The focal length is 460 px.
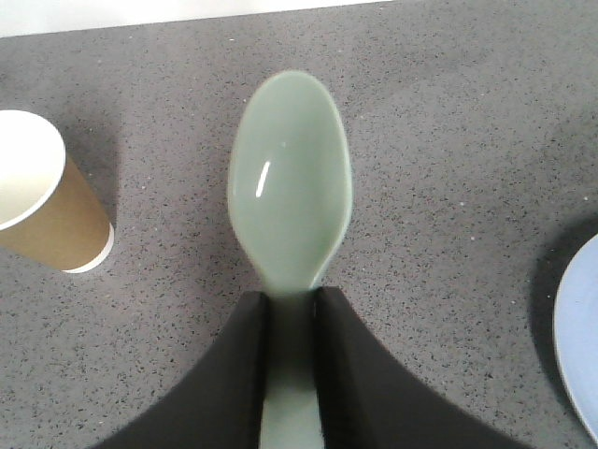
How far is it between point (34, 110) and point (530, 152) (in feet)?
1.602

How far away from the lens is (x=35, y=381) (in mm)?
358

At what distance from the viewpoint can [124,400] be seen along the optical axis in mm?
349

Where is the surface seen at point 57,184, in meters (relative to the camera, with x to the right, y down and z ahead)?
(-0.145, -0.012, 0.291)

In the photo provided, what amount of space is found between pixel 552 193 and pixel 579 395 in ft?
0.559

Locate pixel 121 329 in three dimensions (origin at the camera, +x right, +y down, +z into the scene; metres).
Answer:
(-0.135, 0.101, 0.373)

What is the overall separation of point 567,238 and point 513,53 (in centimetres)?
20.8

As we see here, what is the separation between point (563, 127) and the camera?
44.5 centimetres

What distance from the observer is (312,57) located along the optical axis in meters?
0.494

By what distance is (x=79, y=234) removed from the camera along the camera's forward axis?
34.3 cm

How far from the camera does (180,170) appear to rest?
436 millimetres

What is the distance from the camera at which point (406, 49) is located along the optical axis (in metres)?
0.496

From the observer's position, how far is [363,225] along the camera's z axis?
1.334ft

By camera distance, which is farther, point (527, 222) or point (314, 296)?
point (527, 222)

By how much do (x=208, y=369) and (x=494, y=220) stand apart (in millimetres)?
377

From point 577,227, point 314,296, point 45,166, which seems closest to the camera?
point 314,296

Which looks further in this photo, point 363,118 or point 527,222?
point 363,118

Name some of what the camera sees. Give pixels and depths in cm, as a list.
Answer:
- table (448,139): 44.4 cm
- cup (42,215): 29.0 cm
- spoon (289,187): 13.1 cm
